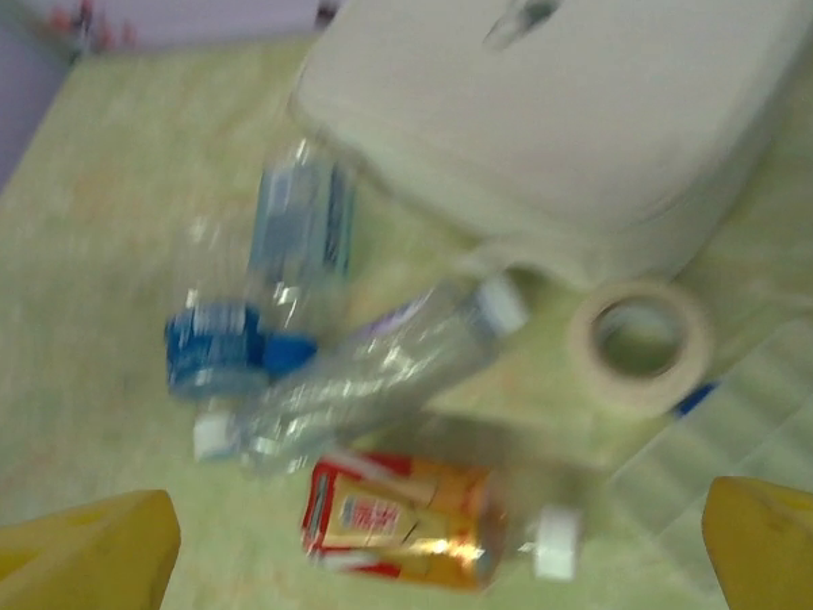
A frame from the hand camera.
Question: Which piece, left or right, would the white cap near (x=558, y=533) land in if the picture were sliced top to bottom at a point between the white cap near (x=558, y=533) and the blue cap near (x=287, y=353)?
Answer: right

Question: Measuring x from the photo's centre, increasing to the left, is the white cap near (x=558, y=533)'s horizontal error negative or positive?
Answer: negative

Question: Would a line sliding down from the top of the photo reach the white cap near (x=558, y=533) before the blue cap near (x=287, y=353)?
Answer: no

